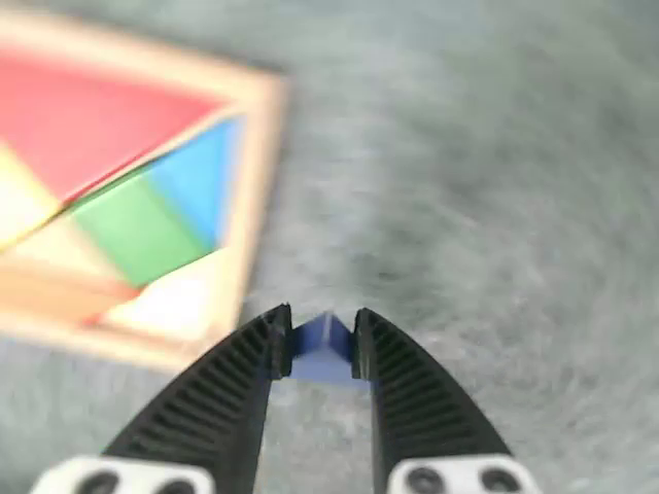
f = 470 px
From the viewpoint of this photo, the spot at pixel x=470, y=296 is 182 millimeters away.
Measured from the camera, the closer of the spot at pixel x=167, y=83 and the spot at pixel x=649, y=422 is the spot at pixel x=167, y=83.
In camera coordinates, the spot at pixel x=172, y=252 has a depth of 171 millimeters.
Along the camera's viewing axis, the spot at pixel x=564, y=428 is 213 millimeters out.
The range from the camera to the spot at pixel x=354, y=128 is 153 millimeters.
